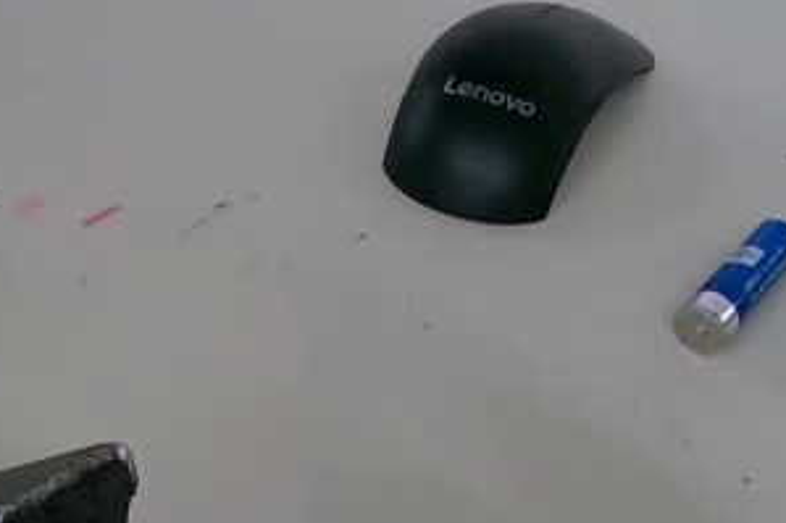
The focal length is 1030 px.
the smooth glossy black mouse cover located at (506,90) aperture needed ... 4.8cm
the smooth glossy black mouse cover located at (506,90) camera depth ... 26.7cm
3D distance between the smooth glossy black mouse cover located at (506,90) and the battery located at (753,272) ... 7.8cm
